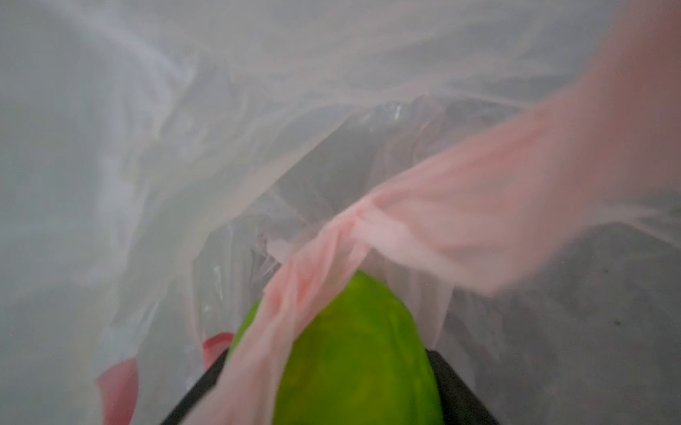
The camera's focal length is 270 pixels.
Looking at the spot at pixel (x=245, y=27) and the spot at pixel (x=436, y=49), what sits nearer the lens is the spot at pixel (x=436, y=49).
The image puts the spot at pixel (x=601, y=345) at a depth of 9.4 cm.
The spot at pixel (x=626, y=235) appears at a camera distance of 9.6 cm.
